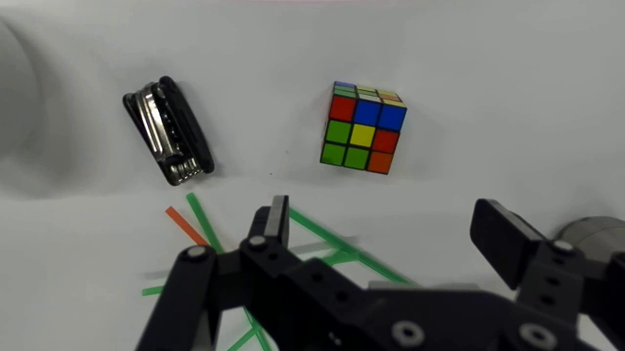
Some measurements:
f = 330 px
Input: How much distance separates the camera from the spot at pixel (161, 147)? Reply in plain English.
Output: Approximately 27.8 centimetres.
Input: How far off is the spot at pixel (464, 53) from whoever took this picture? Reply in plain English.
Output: Somewhere near 26.3 centimetres.
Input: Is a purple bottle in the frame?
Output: No
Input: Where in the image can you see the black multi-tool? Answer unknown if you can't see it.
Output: (169, 128)
